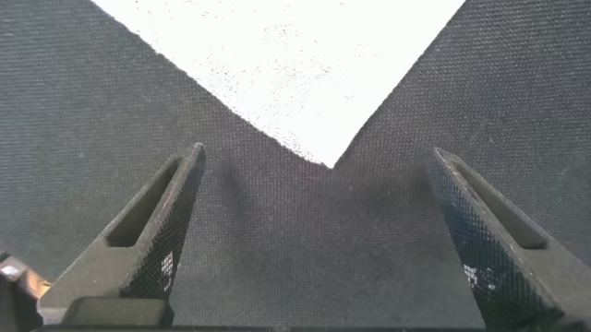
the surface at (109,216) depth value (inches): 6.5
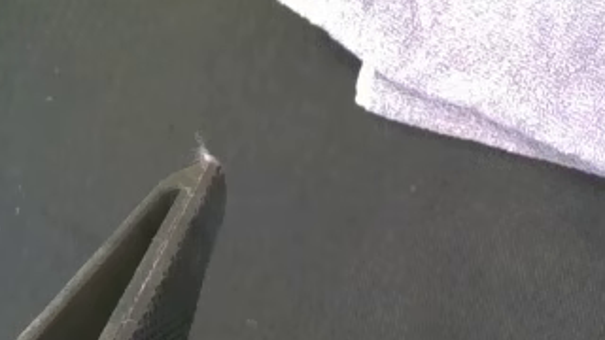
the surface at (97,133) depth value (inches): 12.8
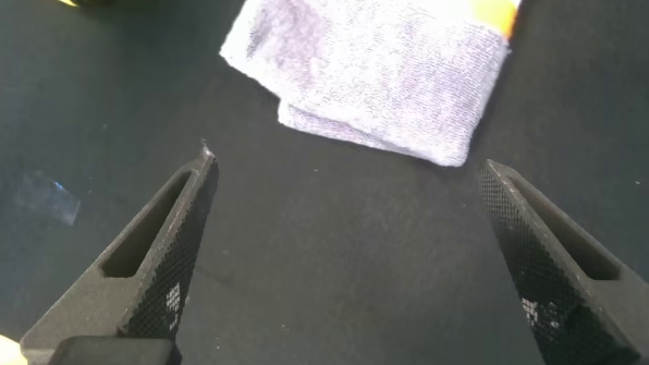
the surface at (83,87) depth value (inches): 11.9
